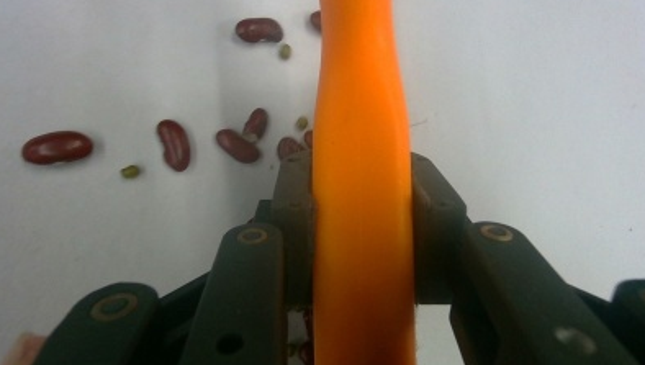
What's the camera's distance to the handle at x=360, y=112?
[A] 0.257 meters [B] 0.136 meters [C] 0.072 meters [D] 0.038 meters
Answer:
C
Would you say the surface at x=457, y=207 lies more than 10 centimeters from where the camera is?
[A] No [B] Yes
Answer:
A
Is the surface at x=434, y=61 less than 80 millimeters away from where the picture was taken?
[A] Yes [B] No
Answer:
B
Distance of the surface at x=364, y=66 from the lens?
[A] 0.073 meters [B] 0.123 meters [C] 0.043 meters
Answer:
A
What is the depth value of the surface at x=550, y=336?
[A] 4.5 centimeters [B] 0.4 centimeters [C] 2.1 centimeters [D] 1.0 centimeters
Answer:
A
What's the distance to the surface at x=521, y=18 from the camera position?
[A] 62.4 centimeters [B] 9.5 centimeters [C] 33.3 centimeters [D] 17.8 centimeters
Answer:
D
